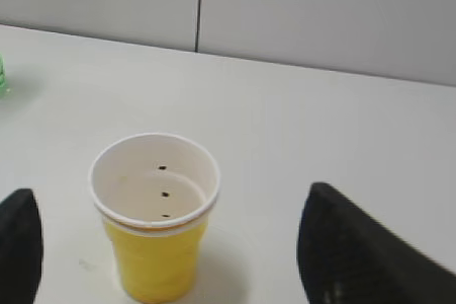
[request] how far r the fingers from the paper cup
(in millimetres) Number only.
[reply] 178
